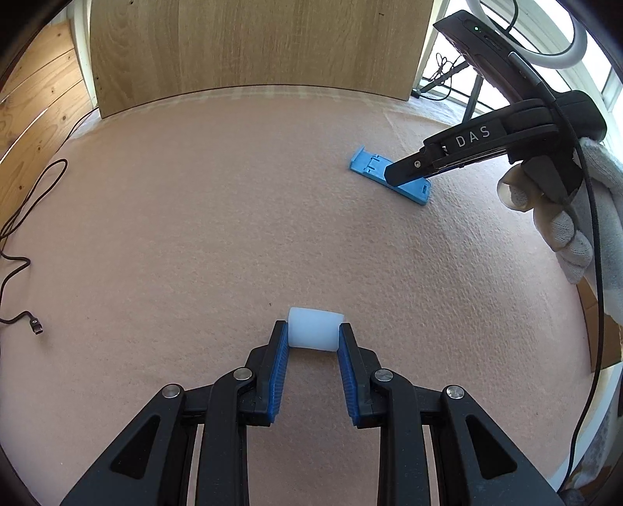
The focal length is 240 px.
which of the surface at (317, 468) and the pink blanket near (194, 218) does the camera see from farther away
Looks like the pink blanket near (194, 218).
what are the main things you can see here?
black grippers, small white object, blue plastic piece, gloved hand, cables, pinkish cloth
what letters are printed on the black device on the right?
it has "DAS" printed on it in white letters.
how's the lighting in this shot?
it's bright overall, with the top right corner looking washed out.
How far is the surface at (272, 186) located from the surface at (257, 415)?
Around 0.157 m, point to point.
If I'm looking through this camera, how far away is the blue phone stand near (368, 166)?
The depth is 0.196 m.
distance from camera to the surface at (455, 313)?
The camera is 0.144 m from the surface at (455, 313).
